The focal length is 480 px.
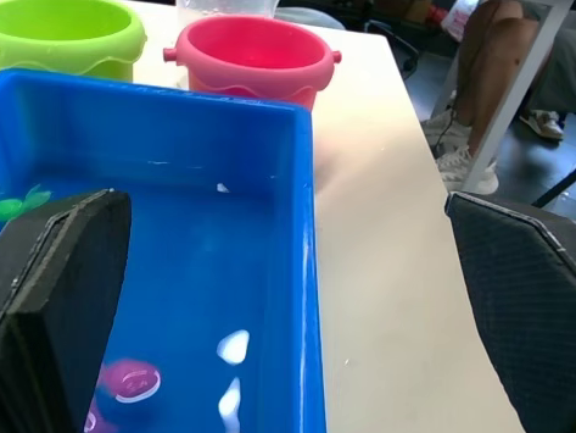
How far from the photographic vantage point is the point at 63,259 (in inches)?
2.47

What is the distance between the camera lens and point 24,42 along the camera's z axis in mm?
293

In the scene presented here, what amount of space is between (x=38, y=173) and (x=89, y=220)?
0.28 meters

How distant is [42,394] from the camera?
61 millimetres

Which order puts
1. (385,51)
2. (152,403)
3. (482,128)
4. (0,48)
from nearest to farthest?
(152,403), (0,48), (385,51), (482,128)

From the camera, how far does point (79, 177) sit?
319 mm

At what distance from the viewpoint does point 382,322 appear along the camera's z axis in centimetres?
27.4

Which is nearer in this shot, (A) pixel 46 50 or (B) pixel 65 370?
(B) pixel 65 370

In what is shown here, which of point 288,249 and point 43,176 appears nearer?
point 288,249

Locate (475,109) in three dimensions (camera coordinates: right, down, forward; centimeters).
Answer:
(55.6, -31.8, 145.6)

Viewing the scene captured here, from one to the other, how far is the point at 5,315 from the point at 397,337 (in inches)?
9.40

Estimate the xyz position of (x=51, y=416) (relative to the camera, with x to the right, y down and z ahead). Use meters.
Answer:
(-0.033, 0.028, 0.064)

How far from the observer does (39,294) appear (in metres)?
0.06

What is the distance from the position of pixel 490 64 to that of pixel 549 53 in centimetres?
14.6

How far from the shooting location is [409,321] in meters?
0.28

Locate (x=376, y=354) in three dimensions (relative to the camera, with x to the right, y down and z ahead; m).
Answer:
(0.047, 0.073, 0.254)

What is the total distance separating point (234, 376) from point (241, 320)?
34 millimetres

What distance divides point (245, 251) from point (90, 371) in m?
0.22

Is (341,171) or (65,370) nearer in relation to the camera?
(65,370)

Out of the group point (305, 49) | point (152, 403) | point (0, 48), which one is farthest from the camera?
point (305, 49)

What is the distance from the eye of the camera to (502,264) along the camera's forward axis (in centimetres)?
8.2

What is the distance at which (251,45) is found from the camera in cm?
40.2

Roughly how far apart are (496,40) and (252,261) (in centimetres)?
128.9
